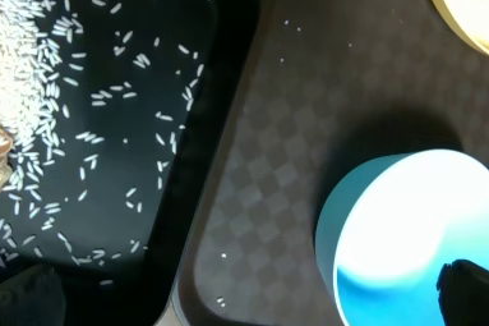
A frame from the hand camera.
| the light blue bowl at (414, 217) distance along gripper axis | 5.9 in |
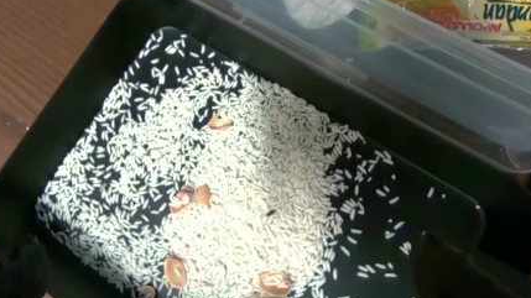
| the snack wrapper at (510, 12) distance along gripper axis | 7.0 in |
